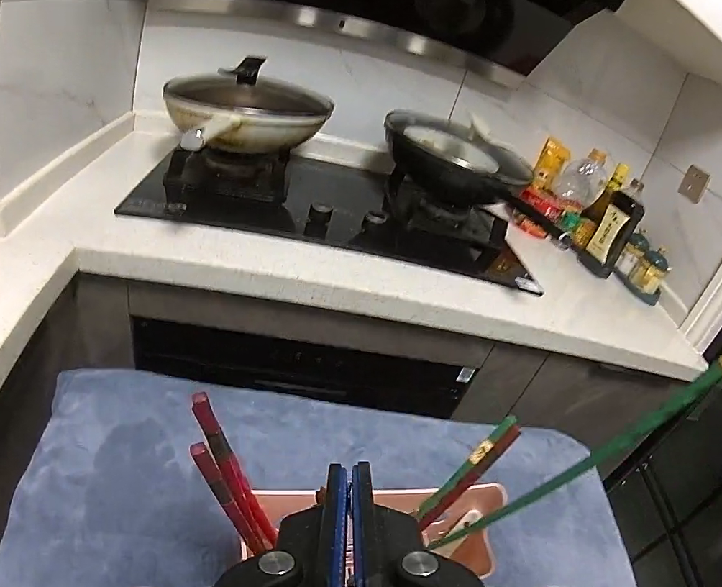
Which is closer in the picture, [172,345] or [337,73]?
[172,345]

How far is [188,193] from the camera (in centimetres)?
72.0

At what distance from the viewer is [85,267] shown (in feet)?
1.791

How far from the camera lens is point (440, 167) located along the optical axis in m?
0.763

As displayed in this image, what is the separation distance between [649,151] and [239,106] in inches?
46.26

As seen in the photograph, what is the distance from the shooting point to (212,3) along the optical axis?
789mm

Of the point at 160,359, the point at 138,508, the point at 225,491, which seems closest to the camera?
the point at 225,491

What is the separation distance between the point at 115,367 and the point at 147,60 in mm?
749

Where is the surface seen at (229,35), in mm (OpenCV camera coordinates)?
(-300, -624, 891)

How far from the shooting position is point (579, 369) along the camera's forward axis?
0.779 metres

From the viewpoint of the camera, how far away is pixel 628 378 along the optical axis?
812 millimetres

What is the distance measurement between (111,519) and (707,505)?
4.083 ft

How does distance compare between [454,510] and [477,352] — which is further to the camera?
[477,352]

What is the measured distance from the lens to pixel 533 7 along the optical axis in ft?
2.419

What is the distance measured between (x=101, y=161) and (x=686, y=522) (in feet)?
5.364

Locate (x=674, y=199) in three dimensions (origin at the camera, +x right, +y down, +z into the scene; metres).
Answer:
(0.894, -0.306, 1.021)

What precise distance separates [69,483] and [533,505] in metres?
0.507

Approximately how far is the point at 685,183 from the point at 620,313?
20.13 inches

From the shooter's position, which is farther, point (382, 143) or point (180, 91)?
point (382, 143)

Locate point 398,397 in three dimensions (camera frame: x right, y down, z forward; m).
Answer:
(0.069, 0.186, 0.780)

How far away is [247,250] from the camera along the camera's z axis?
0.625 m

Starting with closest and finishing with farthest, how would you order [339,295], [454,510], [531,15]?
1. [454,510]
2. [339,295]
3. [531,15]

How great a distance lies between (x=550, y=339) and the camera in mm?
707
